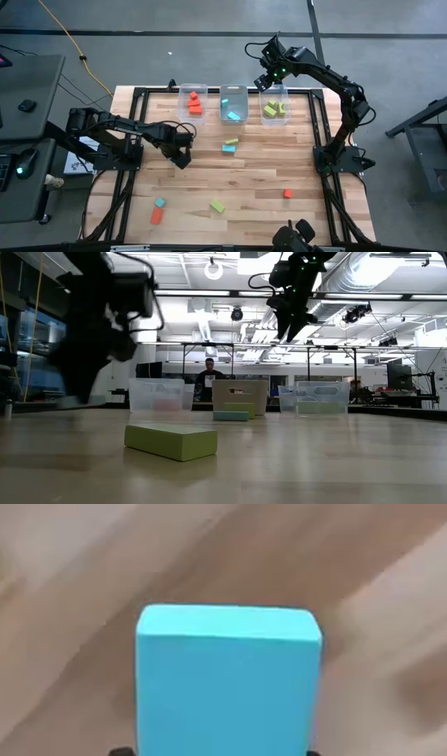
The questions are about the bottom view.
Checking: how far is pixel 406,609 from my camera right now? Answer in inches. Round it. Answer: That's 5 inches.
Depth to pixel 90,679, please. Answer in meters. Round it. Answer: 0.12 meters from the camera.
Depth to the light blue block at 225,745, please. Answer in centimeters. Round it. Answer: The depth is 9 centimeters.
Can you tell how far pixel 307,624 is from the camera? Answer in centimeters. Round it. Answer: The depth is 9 centimeters.
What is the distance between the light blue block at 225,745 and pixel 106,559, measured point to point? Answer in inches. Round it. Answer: ~2 inches
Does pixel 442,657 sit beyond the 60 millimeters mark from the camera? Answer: Yes.
